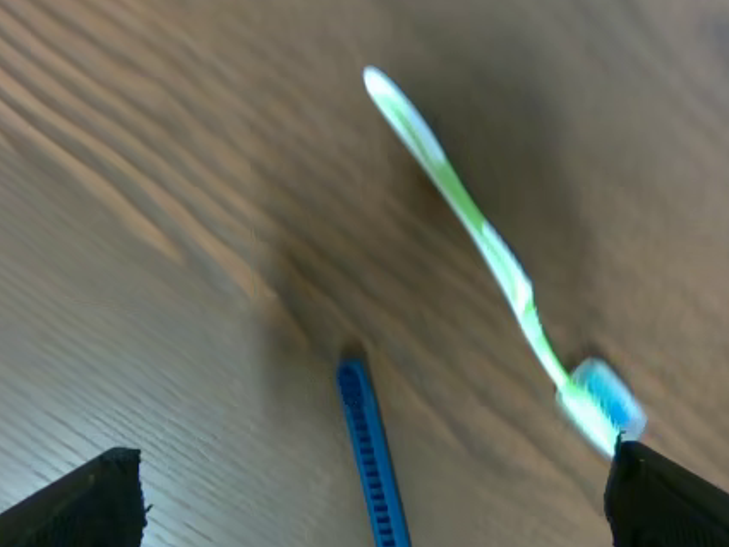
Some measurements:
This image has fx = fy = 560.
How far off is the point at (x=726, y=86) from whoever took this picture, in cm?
28.4cm
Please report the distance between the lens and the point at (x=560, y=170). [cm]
25.8cm
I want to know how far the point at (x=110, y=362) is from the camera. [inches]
8.2in
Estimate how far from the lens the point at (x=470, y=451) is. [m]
0.231m
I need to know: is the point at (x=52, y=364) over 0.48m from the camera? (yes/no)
no
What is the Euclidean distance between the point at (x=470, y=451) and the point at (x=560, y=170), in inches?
5.2in
